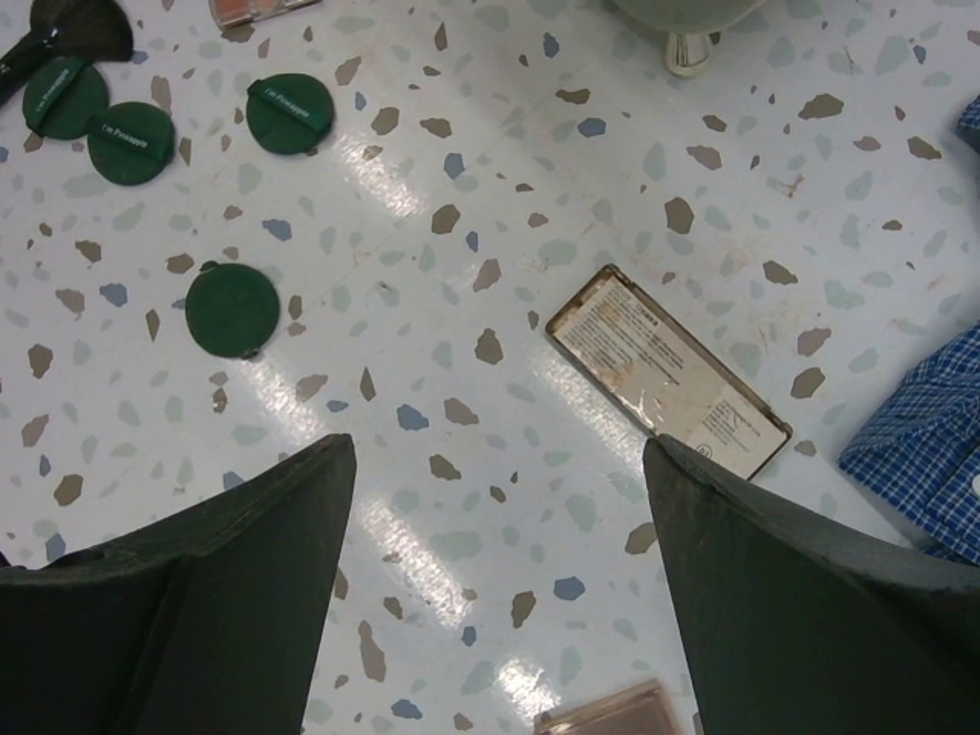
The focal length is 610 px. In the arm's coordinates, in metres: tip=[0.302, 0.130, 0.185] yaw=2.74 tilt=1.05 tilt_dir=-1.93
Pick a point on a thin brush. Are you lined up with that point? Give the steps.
Thin brush: pixel (89, 29)
Spot straight below the gripper: (519, 467)
Gap right in the image ~ -0.259 m
Gap up in the image ~ 0.259 m
Image right, in the arm's axes = (cos(yaw), sin(yaw)) = (cos(2.74), sin(2.74)) = (-0.920, 0.391)
Image up, in the arm's axes = (-sin(yaw), cos(yaw)) = (-0.391, -0.920)
Move = gap right * image right + gap up * image up = -0.259 * (-0.920, 0.391) + 0.259 * (-0.391, -0.920) = (0.137, -0.340) m
New position = tip + move = (0.302, 0.130) + (0.137, -0.340) = (0.439, -0.210) m
Distance to move = sqrt(0.137**2 + (-0.340)**2) = 0.367 m
Lined up (within 0.02 m)? 0.367 >= 0.02, so no
